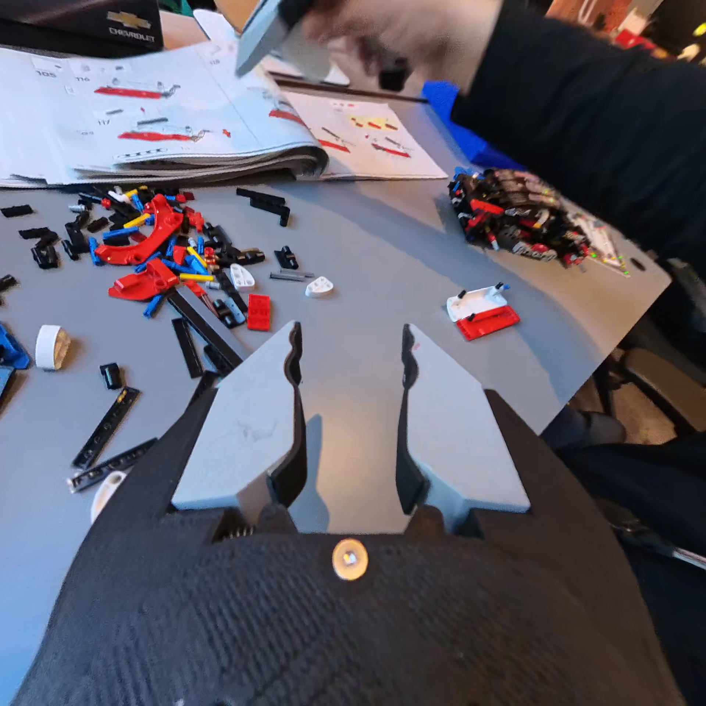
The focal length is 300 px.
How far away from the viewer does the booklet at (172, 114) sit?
roughly 29.2 centimetres
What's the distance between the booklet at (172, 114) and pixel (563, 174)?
roughly 38.3 centimetres
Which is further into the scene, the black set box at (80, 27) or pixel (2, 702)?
the black set box at (80, 27)
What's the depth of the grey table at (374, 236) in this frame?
roughly 34.1 centimetres
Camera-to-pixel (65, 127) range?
roughly 25.5 centimetres
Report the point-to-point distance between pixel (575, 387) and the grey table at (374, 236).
roughly 27.9 centimetres
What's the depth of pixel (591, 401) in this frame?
roughly 134.2 centimetres
